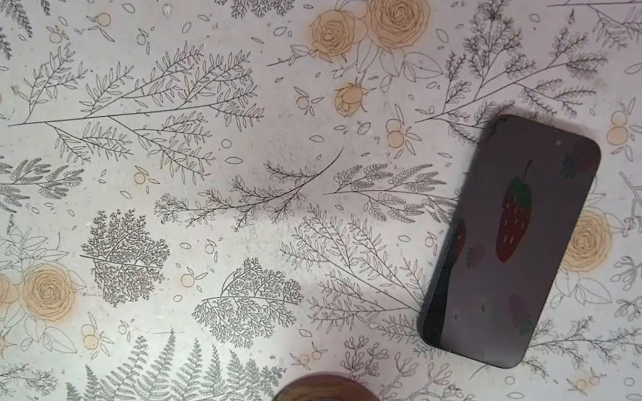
Prompt: If I'm looking through this camera, how far away is the spot at pixel (84, 136) in mm? Tell me briefly.
Response: The camera is 261 millimeters from the spot at pixel (84, 136).

Prompt: How far away does the spot at pixel (363, 255) sit from the point where this was shot in mm? Tell me briefly.
Response: I'd say 290 millimeters.

Prompt: camera to the spot at pixel (330, 50) distance pls
[mm] Tell me briefly.
Response: I'd estimate 276 millimeters.

Prompt: How far away from the viewer does the spot at pixel (513, 161) sit in mm? Tell me briefly.
Response: It's 288 millimeters away.

Prompt: Along the viewing direction, how far away is the spot at pixel (546, 209) in mm? Tell me briefly.
Response: 292 millimeters from the camera.

Prompt: How far off is the spot at pixel (380, 317) from whoever took this picture in mm? Tell me briefly.
Response: The spot at pixel (380, 317) sits about 295 millimeters away.

